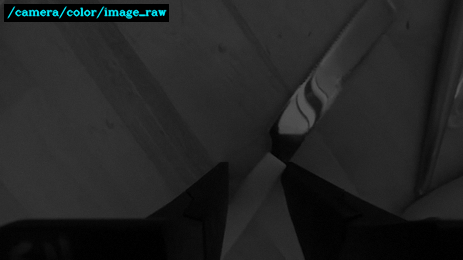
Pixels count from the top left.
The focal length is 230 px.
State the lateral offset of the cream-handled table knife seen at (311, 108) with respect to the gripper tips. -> right: 2.0 centimetres
